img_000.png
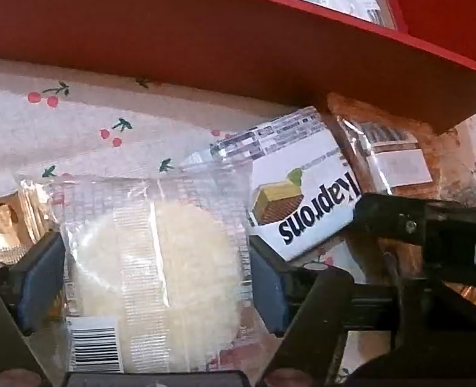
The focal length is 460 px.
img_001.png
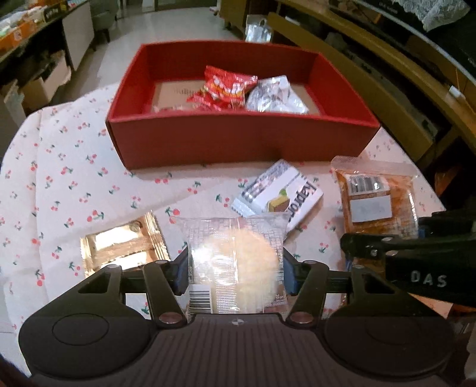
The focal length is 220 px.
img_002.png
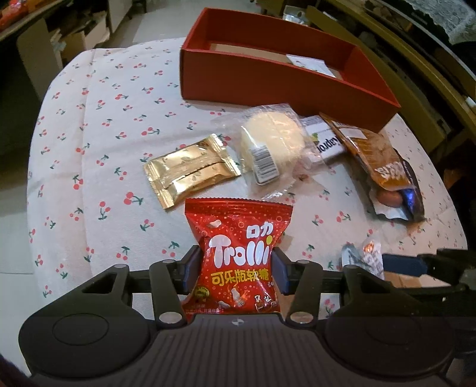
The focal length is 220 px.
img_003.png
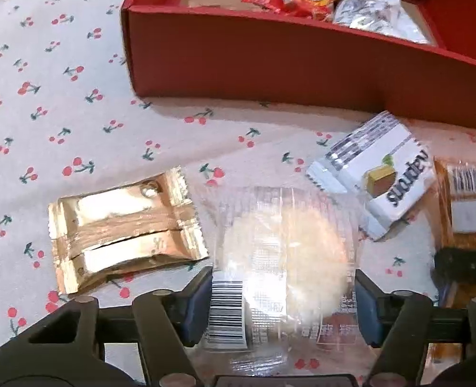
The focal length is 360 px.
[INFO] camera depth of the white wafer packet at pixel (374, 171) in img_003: 20 cm
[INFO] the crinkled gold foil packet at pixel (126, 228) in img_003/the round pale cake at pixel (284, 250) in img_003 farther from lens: The crinkled gold foil packet
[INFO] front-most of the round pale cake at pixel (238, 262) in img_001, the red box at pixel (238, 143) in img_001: The round pale cake
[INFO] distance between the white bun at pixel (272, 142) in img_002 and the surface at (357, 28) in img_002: 64 cm
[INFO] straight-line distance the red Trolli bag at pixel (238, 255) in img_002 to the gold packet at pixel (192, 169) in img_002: 9 cm
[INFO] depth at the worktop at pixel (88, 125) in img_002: 20 cm
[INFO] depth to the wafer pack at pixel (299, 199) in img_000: 20 cm
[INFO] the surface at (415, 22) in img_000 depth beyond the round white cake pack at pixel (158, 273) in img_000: 16 cm
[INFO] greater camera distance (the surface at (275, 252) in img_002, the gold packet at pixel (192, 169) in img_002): The gold packet at pixel (192, 169) in img_002
